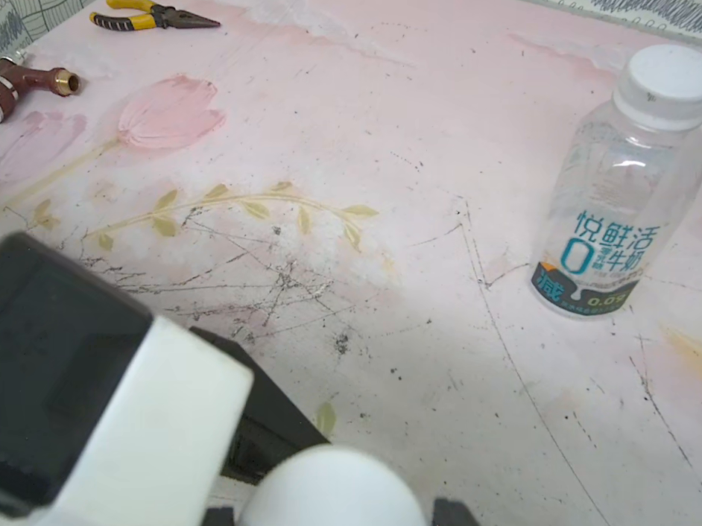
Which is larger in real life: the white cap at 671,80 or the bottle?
the bottle
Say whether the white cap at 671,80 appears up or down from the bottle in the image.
up
